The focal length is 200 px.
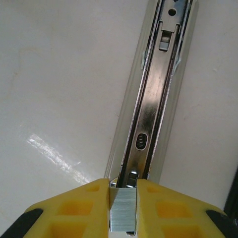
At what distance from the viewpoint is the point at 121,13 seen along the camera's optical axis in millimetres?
133

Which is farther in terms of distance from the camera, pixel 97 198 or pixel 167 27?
pixel 167 27

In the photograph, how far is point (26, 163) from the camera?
0.145 m

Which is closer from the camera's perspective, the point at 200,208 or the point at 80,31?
the point at 200,208

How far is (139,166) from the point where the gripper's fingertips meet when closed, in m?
0.015

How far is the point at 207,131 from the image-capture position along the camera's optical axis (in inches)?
4.96

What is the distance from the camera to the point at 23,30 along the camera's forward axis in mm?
144

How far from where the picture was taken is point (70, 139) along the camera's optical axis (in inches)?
5.51

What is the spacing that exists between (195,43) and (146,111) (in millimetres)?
62

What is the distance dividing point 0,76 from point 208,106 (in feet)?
0.497

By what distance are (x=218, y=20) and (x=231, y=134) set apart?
0.074 meters

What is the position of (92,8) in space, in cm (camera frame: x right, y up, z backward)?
(-1.9, 7.8, -13.6)

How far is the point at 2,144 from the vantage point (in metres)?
0.148

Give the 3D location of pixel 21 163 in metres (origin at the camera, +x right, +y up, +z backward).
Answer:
(-0.073, -0.033, -0.146)

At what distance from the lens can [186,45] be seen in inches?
5.00

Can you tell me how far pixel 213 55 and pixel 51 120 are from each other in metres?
0.119

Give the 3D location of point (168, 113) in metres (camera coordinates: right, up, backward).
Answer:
(0.033, 0.004, -0.129)

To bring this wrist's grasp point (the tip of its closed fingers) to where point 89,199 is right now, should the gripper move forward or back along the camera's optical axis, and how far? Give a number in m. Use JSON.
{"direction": "back", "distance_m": 0.023}

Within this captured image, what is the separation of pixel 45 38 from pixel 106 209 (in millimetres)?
125

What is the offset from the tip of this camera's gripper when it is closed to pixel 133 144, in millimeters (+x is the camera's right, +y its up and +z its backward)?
(6, 20, -12)

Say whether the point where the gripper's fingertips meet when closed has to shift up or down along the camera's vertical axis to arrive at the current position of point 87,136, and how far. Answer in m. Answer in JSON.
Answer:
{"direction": "up", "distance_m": 0.021}

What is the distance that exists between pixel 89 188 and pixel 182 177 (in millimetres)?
74

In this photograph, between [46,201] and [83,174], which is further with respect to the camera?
[83,174]

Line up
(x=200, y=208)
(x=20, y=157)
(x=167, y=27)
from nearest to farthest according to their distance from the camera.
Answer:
(x=200, y=208) → (x=167, y=27) → (x=20, y=157)

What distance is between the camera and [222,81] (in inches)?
4.89

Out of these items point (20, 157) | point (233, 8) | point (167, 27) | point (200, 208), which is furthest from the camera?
point (20, 157)

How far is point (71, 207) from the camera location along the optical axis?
7.1 centimetres
